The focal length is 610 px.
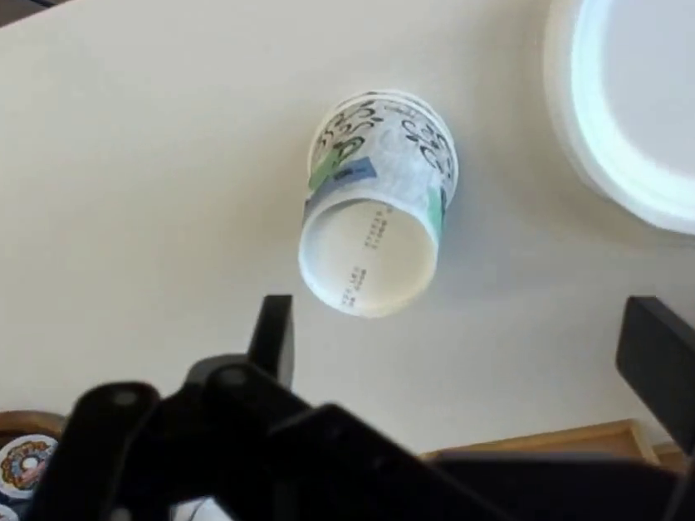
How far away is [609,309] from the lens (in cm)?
41.4

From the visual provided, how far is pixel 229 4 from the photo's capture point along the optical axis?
1.105 ft

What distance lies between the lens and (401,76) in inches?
13.79

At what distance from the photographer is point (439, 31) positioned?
336 mm

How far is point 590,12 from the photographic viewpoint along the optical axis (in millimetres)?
316

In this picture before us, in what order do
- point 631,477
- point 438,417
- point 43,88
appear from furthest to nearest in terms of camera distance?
point 438,417 → point 43,88 → point 631,477

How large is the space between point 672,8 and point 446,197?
0.155m

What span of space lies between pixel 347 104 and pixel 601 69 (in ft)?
0.467

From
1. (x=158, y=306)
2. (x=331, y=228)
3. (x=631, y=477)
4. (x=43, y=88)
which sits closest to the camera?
(x=631, y=477)

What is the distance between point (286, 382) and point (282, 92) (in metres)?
0.259

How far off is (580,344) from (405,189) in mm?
240

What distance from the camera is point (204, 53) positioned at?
0.351 metres

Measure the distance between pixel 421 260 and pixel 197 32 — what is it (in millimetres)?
195

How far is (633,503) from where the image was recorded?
87mm

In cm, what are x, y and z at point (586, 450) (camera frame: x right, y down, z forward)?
(17.2, 13.6, 44.2)

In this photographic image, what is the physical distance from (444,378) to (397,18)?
0.256m

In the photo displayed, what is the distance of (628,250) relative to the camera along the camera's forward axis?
15.43 inches

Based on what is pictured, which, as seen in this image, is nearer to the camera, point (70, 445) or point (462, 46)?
point (70, 445)

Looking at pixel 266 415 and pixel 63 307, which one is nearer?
pixel 266 415

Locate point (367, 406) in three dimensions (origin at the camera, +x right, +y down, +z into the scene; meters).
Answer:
(0.015, 0.113, 0.473)

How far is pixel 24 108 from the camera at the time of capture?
1.226ft

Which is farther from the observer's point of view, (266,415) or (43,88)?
(43,88)

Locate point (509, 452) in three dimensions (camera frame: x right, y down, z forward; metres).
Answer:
(0.122, 0.146, 0.465)
